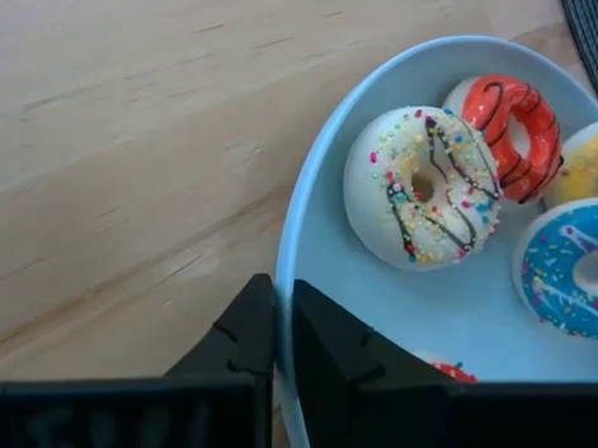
[request] To aim straight at the orange striped donut near <490, 98>, how far up or down in the gripper's own frame should the gripper travel? No need to be exact.
[reply] 0.05 meters up
[request] To aim straight at the pale blue plate near <451, 312>, how far up or down in the gripper's own frame should the gripper travel? No need to be exact.
[reply] 0.02 meters down
[request] Along the approach vector, what's the offset from the TCP to the pale blue plate near <451, 312>? No need to be exact.
[reply] approximately 0.02 meters
[request] What's the spacing between the jaw tips and the blue-iced sprinkled donut near <580, 265>? No need to be exact.
[reply] approximately 0.10 meters
[request] lateral delta fingertips to the pale blue plate near <451, 312>
No need to be exact.
[reply] 0.06 meters to the right
[request] Determine the left-right offset of the orange striped donut near <490, 98> from the fingertips. No need to be exact.
[reply] 0.07 meters to the right
